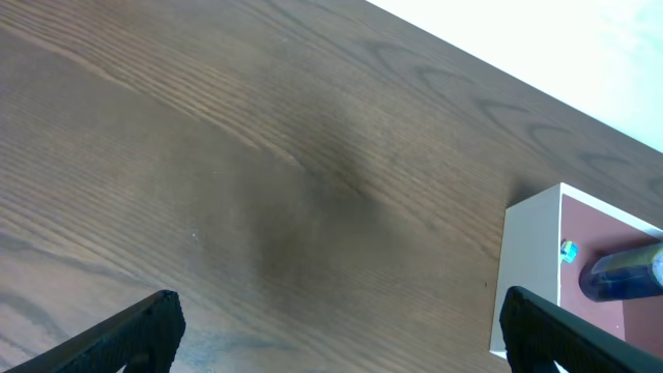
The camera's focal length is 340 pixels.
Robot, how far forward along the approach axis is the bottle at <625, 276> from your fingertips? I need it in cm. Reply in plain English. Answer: In the pointing direction, the distance still to close between the jaws and the bottle at <625, 276> is 21.8 cm.
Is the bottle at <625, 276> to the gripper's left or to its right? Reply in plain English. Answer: The bottle at <625, 276> is positioned to the gripper's right.
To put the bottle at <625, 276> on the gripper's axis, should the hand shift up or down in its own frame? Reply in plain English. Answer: To aim directly at the bottle at <625, 276>, the end effector must shift, in its own frame, down.
